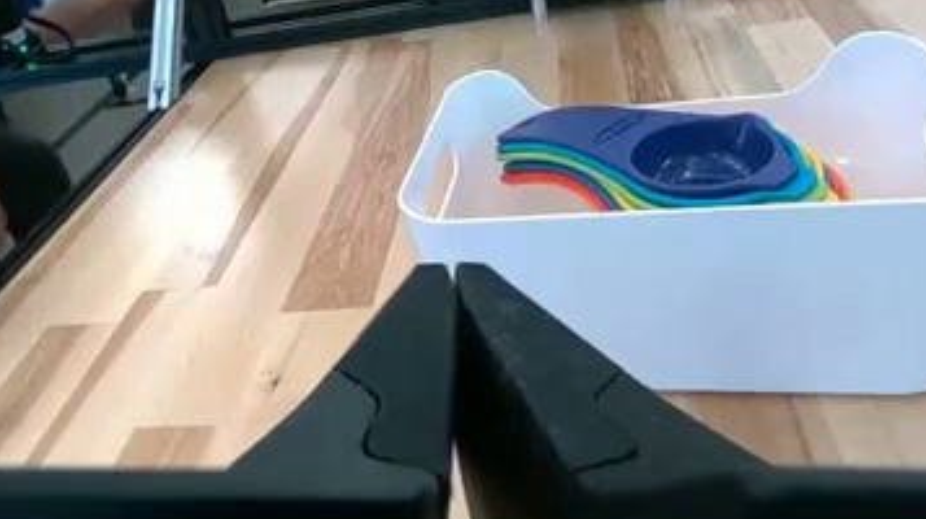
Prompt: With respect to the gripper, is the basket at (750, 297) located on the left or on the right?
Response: Right

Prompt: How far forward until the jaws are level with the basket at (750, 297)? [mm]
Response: About 149 mm

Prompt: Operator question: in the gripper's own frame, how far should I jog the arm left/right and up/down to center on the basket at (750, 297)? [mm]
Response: 116 mm to the right and 84 mm down

